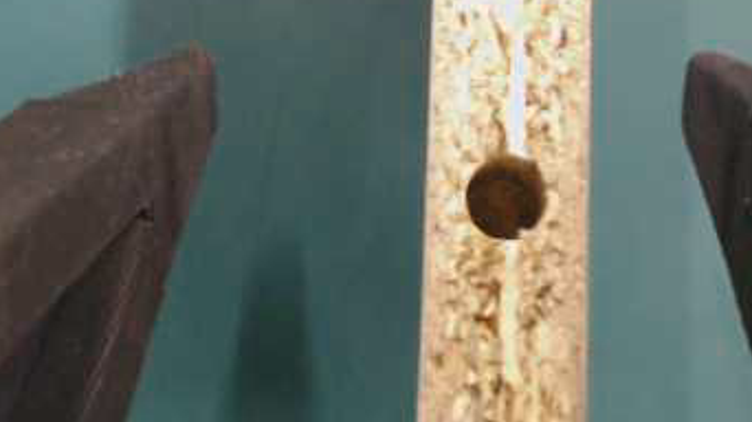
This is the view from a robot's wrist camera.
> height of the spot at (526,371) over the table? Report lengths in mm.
roughly 53 millimeters
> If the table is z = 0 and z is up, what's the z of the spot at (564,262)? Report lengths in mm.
roughly 52 millimeters
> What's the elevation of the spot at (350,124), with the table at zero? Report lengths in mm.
roughly 0 millimeters
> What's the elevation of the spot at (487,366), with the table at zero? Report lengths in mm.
roughly 53 millimeters
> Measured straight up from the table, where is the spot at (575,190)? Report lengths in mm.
roughly 51 millimeters
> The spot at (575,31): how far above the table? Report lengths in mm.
roughly 51 millimeters
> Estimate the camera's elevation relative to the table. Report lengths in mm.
roughly 184 millimeters
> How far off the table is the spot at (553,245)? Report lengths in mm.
roughly 52 millimeters
